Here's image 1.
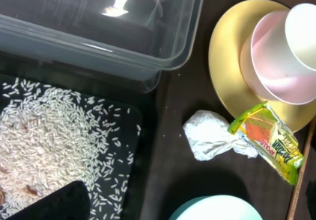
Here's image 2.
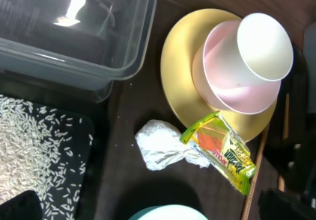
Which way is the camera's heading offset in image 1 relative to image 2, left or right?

left

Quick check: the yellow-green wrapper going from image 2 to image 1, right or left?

right

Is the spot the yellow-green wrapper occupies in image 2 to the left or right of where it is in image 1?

left

